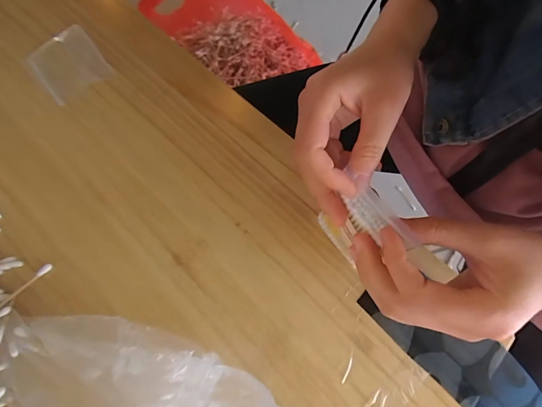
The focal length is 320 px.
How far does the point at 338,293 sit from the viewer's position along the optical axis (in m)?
0.274

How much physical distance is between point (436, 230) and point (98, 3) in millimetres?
410

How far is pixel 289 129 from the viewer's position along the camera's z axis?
0.400m

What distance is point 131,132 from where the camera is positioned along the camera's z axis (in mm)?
313

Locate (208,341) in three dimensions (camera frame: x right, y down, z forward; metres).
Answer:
(-0.050, 0.110, 0.258)

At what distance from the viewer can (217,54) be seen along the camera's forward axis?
0.678 m

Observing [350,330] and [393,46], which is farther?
[350,330]

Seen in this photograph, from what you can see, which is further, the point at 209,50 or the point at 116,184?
the point at 209,50

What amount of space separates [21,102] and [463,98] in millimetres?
433

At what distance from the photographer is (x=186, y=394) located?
0.208 meters

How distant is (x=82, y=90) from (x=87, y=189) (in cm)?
10.7

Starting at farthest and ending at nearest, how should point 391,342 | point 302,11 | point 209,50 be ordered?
point 302,11, point 209,50, point 391,342

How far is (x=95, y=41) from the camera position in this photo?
1.125 ft

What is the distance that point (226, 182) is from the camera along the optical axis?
29.8 cm

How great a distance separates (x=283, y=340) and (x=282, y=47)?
64.5 cm

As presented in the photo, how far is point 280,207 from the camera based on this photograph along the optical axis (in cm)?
29.5

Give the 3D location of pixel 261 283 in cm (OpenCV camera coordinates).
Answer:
(-0.8, 6.8, 27.3)

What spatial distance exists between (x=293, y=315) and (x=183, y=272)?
99 millimetres

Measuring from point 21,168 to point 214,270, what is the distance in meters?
0.201

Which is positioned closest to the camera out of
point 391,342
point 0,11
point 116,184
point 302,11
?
point 391,342

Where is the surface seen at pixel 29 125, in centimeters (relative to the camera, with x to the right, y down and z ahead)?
(-23.1, -7.5, 30.8)

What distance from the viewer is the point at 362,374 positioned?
0.838 feet

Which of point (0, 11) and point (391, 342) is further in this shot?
point (0, 11)
